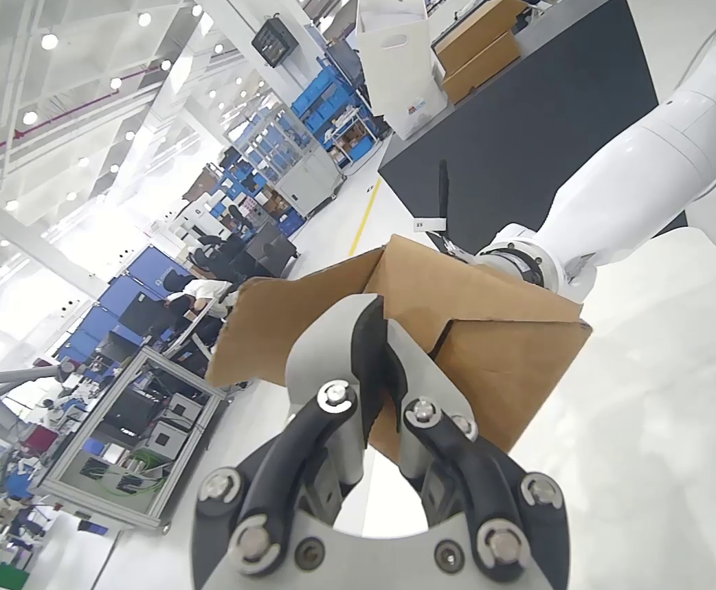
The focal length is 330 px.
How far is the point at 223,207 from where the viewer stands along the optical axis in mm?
4915

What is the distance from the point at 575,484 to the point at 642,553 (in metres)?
0.091

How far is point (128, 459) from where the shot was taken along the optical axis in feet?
8.626

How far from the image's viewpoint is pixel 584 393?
40.9 cm

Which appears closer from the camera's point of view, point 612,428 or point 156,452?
point 612,428

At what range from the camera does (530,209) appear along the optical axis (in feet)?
3.440

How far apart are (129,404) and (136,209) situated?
235.50 inches

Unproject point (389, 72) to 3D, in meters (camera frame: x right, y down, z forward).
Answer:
(0.093, -0.649, 0.994)

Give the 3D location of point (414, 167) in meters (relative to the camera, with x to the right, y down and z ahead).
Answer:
(0.179, -0.402, 1.062)

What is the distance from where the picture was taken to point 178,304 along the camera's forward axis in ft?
10.091

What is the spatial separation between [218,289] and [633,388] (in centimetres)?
342.6

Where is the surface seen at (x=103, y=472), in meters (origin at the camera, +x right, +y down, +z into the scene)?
(-1.877, 1.294, 2.307)

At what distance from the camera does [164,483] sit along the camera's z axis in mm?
2474

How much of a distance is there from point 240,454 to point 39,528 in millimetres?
5919

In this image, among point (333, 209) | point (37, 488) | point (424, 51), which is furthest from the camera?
point (333, 209)

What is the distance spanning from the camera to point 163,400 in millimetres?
3083

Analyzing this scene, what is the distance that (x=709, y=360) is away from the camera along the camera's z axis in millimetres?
331

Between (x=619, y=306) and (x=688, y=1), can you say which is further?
(x=688, y=1)

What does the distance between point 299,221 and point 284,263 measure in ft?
7.344

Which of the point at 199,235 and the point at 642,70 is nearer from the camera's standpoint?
the point at 642,70

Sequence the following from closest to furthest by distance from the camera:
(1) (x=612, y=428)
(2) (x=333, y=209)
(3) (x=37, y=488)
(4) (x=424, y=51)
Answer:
1. (1) (x=612, y=428)
2. (4) (x=424, y=51)
3. (3) (x=37, y=488)
4. (2) (x=333, y=209)

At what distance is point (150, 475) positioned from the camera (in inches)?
98.09

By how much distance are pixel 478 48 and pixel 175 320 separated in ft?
9.772
